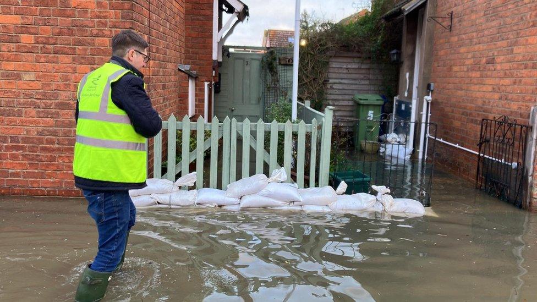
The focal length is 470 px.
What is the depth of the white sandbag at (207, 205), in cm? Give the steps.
Edge pixels: (195, 205), (218, 206)
Actual size ≈ 26.5 cm
Apparent size = √((218 - 195)² + (206 - 205)²) = 23 px
Distance = focal length × actual size / apparent size = 470 × 26.5 / 23 = 541.5 cm
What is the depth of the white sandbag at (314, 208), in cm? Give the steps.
Edge pixels: (301, 208), (330, 208)
Actual size ≈ 33.9 cm
Apparent size = 330 - 301 = 29 px
Distance = focal length × actual size / apparent size = 470 × 33.9 / 29 = 549.4 cm
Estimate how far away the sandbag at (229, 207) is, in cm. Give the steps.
Edge pixels: (221, 208), (240, 207)
Actual size ≈ 22.2 cm
Apparent size = √((240 - 221)² + (208 - 207)²) = 19 px
Distance = focal length × actual size / apparent size = 470 × 22.2 / 19 = 549.2 cm
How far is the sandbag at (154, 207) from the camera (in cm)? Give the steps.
Edge pixels: (135, 207), (169, 206)
Actual size ≈ 40.0 cm
Apparent size = √((169 - 135)² + (207 - 206)²) = 34 px
Distance = focal length × actual size / apparent size = 470 × 40.0 / 34 = 552.9 cm
